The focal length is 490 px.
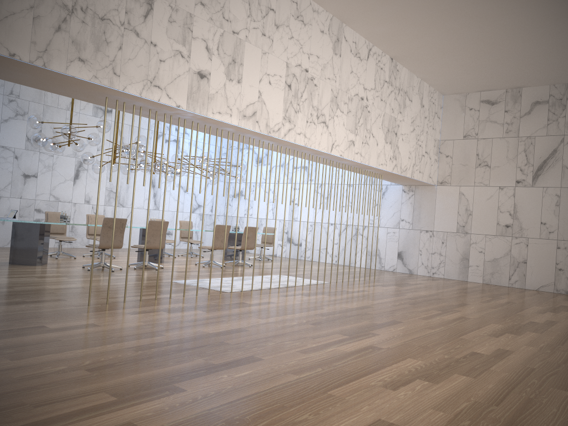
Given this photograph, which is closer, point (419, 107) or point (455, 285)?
point (455, 285)

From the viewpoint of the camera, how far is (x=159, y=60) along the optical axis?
6007mm

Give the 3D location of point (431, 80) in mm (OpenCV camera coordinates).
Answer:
(3699, -3323, 12357)

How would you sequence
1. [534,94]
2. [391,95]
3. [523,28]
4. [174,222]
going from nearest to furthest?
[523,28] → [391,95] → [534,94] → [174,222]

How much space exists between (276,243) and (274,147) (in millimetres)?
8100

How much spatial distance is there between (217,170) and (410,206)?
5.56 meters

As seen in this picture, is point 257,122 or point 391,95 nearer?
point 257,122

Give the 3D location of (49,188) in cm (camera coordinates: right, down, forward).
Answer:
(-624, -64, 1310)

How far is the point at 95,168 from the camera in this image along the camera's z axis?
35.7ft

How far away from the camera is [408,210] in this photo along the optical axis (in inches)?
550

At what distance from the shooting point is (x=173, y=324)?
509 cm

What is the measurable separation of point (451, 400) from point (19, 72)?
514 centimetres

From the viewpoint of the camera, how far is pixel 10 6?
463 centimetres

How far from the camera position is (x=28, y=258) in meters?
9.05

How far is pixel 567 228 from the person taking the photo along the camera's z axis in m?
11.5

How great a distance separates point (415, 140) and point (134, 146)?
6766 mm

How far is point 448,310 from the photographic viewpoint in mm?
7566

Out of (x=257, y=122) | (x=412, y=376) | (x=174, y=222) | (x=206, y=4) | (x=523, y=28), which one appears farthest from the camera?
(x=174, y=222)

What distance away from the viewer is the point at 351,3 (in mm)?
8472

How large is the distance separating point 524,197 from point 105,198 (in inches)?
449

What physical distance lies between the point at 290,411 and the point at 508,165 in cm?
1124

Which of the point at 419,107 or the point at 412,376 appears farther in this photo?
the point at 419,107

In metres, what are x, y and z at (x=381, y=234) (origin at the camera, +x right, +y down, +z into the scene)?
(2.87, 0.63, 14.41)
